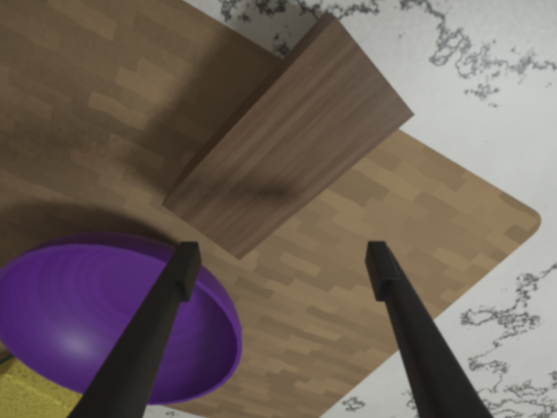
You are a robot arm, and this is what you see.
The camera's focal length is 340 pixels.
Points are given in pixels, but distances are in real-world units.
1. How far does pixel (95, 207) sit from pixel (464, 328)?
approx. 28.4 cm
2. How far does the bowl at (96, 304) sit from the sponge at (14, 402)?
approx. 13.1 cm
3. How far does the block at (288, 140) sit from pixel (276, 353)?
approx. 21.0 cm
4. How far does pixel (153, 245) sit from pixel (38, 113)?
approx. 9.2 cm
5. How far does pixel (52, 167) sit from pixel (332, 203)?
approx. 16.4 cm
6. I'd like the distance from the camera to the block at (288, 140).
approx. 14.3 cm
